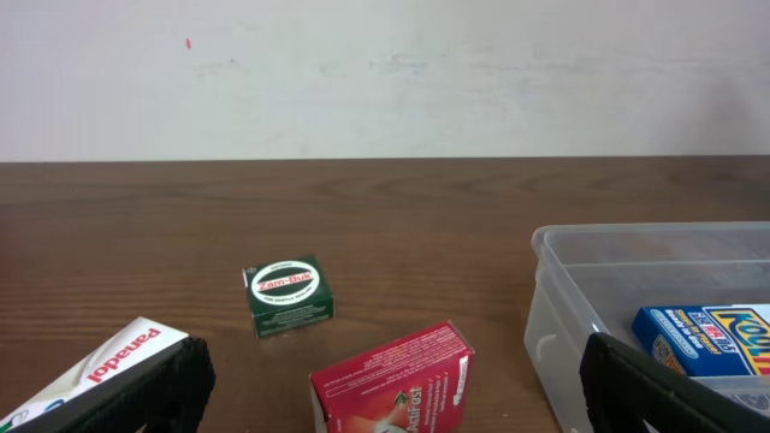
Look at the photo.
Q1. Between the blue box seen at (710, 340) and the container seen at (616, 268), which object is the farther one from the gripper's fingertips?
A1. the blue box

Q2. Which is positioned farther from the gripper's fingertips, the green box seen at (290, 296) or the red box seen at (391, 391)?
A2. the green box

